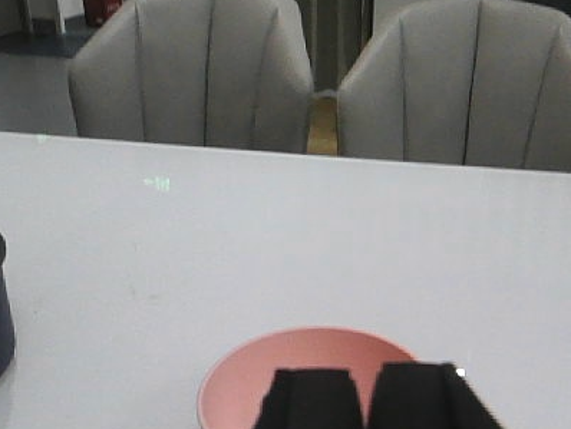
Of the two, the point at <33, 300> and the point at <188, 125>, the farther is the point at <188, 125>.
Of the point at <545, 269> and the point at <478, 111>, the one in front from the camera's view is the point at <545, 269>.
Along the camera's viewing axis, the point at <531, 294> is 61 cm out.
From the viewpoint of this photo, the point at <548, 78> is 123 cm away.
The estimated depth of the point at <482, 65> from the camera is 130 cm.
